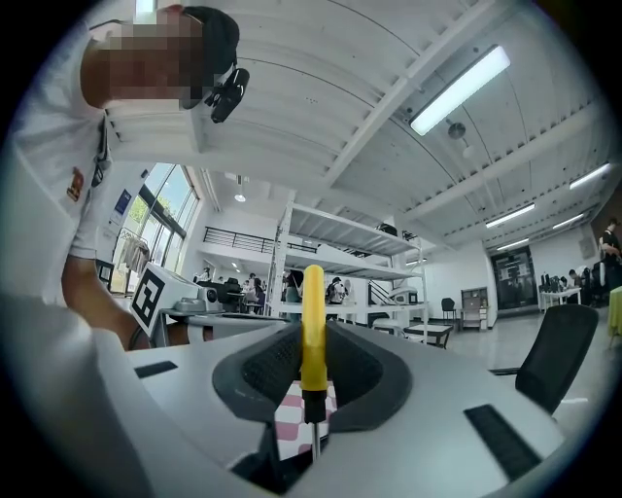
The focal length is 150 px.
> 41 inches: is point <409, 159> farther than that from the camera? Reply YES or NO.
YES
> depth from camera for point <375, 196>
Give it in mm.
The camera is 2562 millimetres from point <375, 196>.
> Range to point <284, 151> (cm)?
Around 182.8 centimetres.
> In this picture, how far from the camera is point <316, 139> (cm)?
I'd estimate 163.1 centimetres.
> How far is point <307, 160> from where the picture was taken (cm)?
It's 197.7 centimetres away.
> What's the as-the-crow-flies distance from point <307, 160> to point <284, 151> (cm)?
Straight line: 36.7 centimetres.
